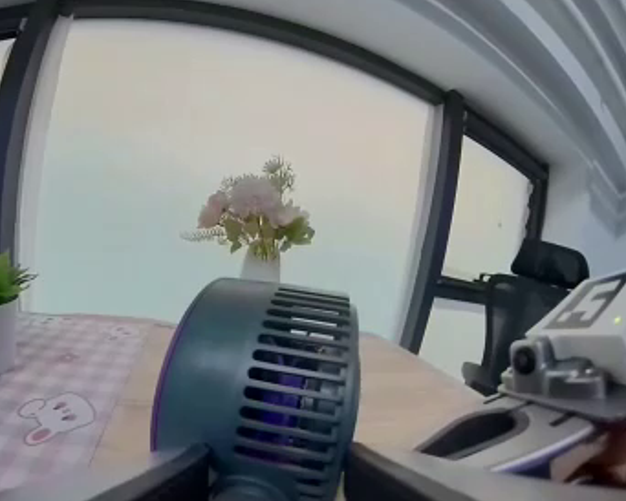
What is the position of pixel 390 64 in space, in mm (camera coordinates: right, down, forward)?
(338, -796, 1112)

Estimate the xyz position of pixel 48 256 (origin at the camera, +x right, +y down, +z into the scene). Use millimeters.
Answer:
(-920, -25, 728)

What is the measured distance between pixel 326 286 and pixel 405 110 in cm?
87.1

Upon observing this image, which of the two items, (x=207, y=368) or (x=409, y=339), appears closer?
(x=207, y=368)

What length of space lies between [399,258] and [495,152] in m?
0.812

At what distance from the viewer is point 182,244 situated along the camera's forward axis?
90.6cm

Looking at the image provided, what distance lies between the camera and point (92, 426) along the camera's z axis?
0.615ft

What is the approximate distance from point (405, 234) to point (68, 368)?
4.162 ft

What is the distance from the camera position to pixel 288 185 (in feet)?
1.464

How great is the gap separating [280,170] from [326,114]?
0.773 metres

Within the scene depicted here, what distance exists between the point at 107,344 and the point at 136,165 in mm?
702

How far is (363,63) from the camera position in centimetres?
107.9

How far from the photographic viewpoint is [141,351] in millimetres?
378

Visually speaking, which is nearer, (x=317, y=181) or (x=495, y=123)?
(x=317, y=181)

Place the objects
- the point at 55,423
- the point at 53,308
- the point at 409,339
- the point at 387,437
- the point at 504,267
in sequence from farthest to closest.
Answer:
1. the point at 504,267
2. the point at 409,339
3. the point at 53,308
4. the point at 387,437
5. the point at 55,423

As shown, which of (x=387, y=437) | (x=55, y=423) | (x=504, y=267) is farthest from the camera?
(x=504, y=267)

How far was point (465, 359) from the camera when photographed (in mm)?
1415

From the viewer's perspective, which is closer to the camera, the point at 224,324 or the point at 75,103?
the point at 224,324

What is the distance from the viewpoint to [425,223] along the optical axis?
1256 mm

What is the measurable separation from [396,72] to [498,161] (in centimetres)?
74.7

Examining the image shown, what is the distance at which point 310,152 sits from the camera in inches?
42.05

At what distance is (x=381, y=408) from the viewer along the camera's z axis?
1.182 ft

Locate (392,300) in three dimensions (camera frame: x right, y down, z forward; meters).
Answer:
(0.374, 0.226, 1.264)
